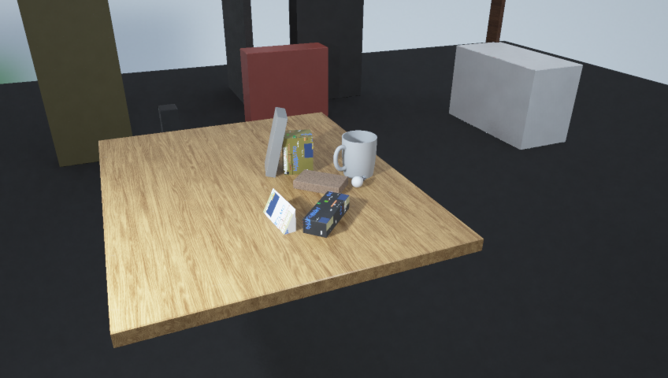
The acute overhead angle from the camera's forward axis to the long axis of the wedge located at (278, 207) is 31°.
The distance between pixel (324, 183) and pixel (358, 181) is 7.6 centimetres.
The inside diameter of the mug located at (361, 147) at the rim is 7.7 centimetres.
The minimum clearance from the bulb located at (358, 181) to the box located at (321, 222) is 8.9 centimetres.
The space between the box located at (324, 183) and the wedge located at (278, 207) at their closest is 10.1 centimetres.
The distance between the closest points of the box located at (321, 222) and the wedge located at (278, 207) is 1.5 centimetres.
